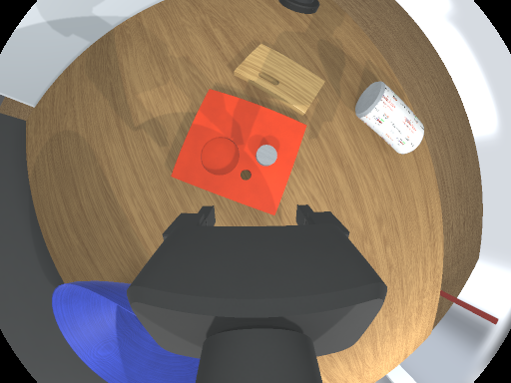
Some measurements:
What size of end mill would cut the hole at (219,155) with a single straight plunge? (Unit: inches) About 2.0 in
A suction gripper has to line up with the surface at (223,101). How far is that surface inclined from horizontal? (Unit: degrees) About 0°
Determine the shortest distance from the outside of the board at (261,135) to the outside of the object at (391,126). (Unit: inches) About 3.5 in
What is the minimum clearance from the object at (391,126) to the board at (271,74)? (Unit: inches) About 2.6 in
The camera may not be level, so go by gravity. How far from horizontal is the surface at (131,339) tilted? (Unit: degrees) About 57°
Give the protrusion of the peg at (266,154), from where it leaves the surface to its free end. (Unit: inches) About 0.4 in
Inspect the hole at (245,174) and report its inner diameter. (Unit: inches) About 0.5 in
